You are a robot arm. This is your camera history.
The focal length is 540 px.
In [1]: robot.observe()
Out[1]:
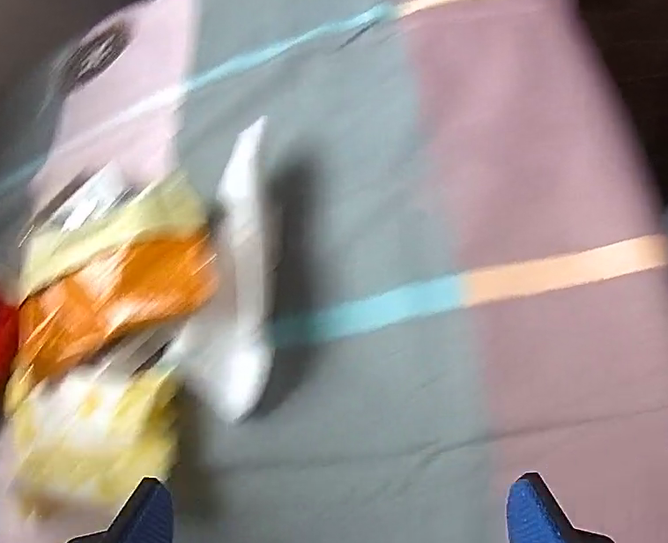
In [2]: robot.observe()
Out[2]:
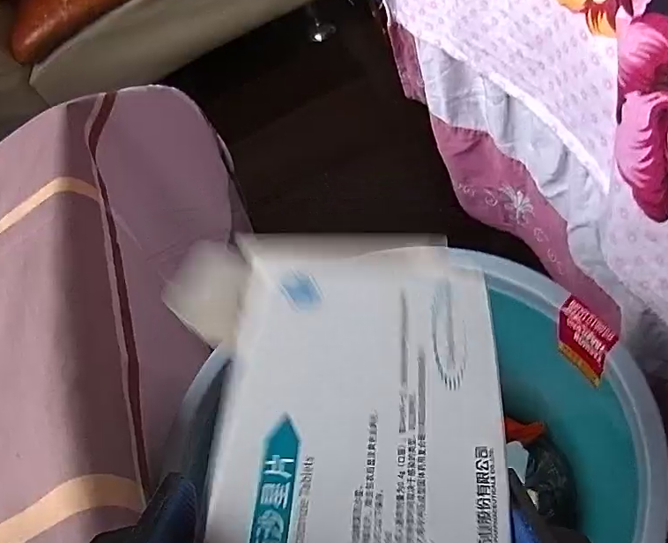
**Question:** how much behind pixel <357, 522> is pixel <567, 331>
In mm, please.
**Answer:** 144 mm

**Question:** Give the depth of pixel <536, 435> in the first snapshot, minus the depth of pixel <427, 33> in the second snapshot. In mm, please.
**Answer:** -208 mm

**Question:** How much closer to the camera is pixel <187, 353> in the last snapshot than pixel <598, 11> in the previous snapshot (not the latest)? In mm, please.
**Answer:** 625 mm

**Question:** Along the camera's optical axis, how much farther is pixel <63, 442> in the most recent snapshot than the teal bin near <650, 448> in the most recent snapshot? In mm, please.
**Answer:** 29 mm

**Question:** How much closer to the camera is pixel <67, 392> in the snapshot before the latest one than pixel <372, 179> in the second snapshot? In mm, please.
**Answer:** 710 mm

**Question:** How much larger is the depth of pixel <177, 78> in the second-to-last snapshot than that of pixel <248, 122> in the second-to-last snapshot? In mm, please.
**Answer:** 52 mm

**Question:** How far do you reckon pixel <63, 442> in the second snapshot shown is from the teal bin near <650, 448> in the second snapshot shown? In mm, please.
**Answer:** 256 mm

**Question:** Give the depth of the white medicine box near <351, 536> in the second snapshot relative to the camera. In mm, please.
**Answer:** 91 mm

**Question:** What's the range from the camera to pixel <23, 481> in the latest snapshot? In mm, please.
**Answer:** 211 mm

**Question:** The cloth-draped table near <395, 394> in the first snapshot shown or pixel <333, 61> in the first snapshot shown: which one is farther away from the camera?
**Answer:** pixel <333, 61> in the first snapshot shown

